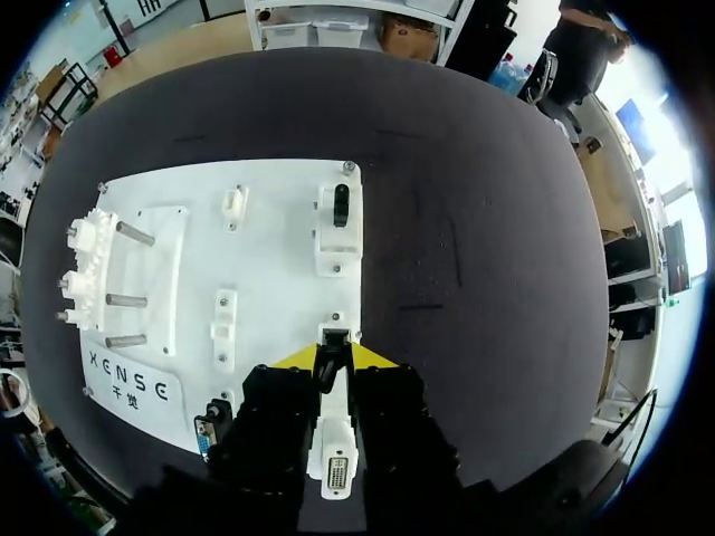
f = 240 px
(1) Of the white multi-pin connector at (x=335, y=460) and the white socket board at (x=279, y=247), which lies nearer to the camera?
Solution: the white multi-pin connector
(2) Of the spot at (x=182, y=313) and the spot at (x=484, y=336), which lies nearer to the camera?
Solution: the spot at (x=182, y=313)
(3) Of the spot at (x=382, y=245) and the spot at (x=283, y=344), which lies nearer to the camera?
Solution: the spot at (x=283, y=344)
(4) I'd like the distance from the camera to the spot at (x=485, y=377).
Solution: 16.2 centimetres
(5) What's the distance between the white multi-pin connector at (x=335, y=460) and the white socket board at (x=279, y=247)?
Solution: 13.8 centimetres
